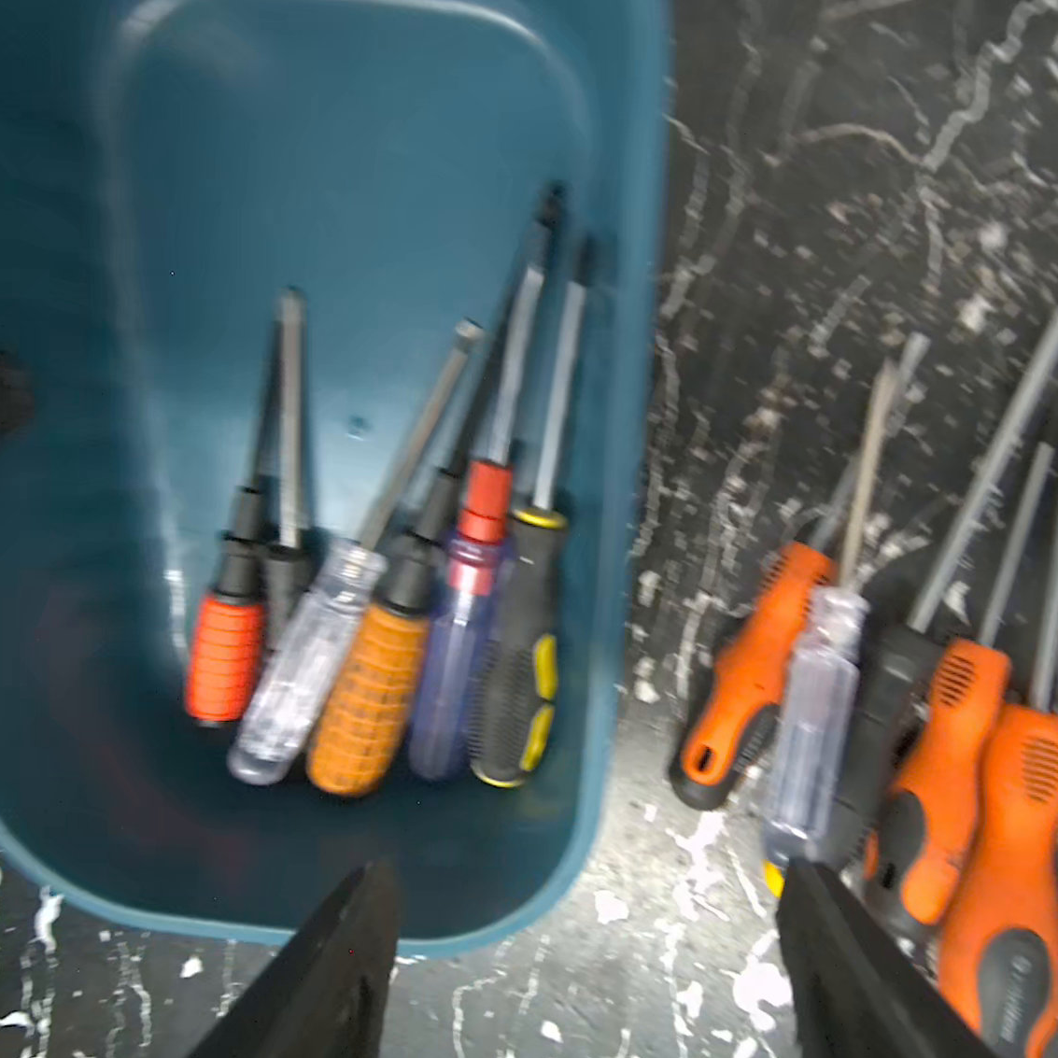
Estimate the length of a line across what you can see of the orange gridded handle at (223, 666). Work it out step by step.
Actual size ≈ 3.8 cm
Edges: (215, 722), (232, 605)
Size in pixels = √((232 − 215)² + (722 − 605)²) = 118 px
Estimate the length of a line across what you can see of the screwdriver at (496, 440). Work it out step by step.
Actual size ≈ 17.1 cm
Edges: (431, 780), (542, 202)
Size in pixels = √((542 − 431)² + (780 − 202)²) = 589 px
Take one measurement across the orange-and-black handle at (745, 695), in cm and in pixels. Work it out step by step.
Actual size ≈ 8.2 cm
Edges: (694, 808), (812, 548)
Size in pixels = √((812 − 694)² + (808 − 548)²) = 286 px
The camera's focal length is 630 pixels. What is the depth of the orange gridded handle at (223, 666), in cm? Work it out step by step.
Distance from the camera = focal length × actual size ÷ size in pixels = 630 × 3.8 ÷ 118 = 20.3 cm
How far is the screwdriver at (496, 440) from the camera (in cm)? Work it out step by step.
Distance from the camera = focal length × actual size ÷ size in pixels = 630 × 17.1 ÷ 589 = 18.3 cm
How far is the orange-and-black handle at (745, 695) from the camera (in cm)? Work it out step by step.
Distance from the camera = focal length × actual size ÷ size in pixels = 630 × 8.2 ÷ 286 = 18.1 cm
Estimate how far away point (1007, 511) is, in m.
0.195
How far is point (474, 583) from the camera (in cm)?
19.2
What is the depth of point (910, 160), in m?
0.197
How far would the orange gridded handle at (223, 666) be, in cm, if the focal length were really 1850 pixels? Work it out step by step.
Distance from the camera = focal length × actual size ÷ size in pixels = 1850 × 3.8 ÷ 118 = 59.6 cm
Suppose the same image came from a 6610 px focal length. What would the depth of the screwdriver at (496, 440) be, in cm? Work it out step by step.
Distance from the camera = focal length × actual size ÷ size in pixels = 6610 × 17.1 ÷ 589 = 191.9 cm
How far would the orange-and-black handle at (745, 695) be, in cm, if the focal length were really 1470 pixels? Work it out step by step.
Distance from the camera = focal length × actual size ÷ size in pixels = 1470 × 8.2 ÷ 286 = 42.1 cm
